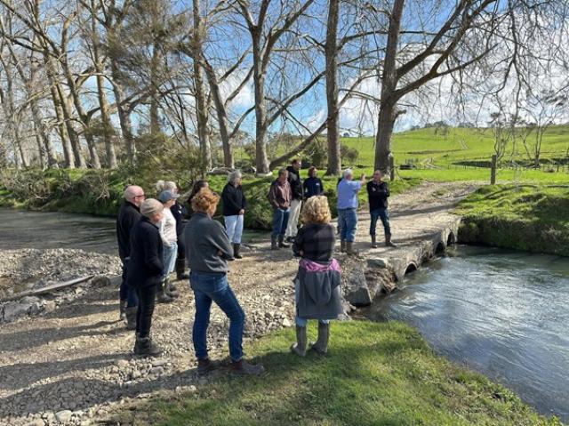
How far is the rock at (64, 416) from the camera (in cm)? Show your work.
Endpoints: (55, 415), (72, 415)
Actual size ≈ 17.2 cm
Size in the image = 72 − 55 = 17 px
Focal length ≈ 410 px
Distance from the camera = focal length × actual size / size in the image = 410 × 17.2 / 17 = 414.8 cm
